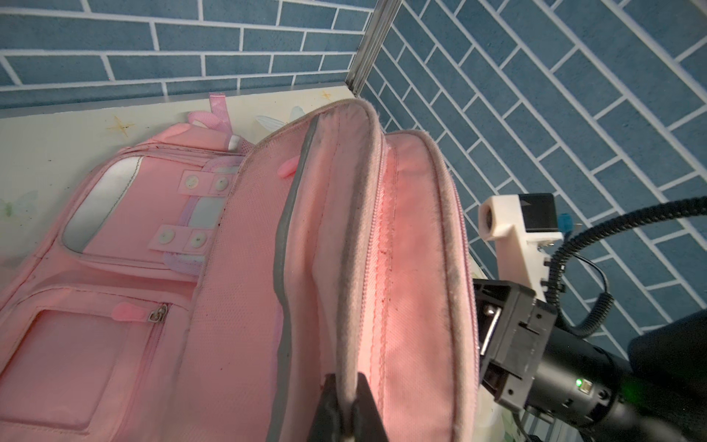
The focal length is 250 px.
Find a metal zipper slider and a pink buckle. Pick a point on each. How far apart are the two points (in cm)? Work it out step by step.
Metal zipper slider: at (158, 314), depth: about 21.6 cm
Pink buckle: at (185, 240), depth: about 25.6 cm
Gap across the image: about 5.9 cm
Depth gap = 25.6 - 21.6 = 4.0 cm
Distance = sqrt(gap across the image^2 + depth gap^2) = sqrt(5.9^2 + 4.0^2) = 7.1 cm
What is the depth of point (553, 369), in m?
0.159
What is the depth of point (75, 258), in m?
0.218
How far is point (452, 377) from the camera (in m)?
0.090
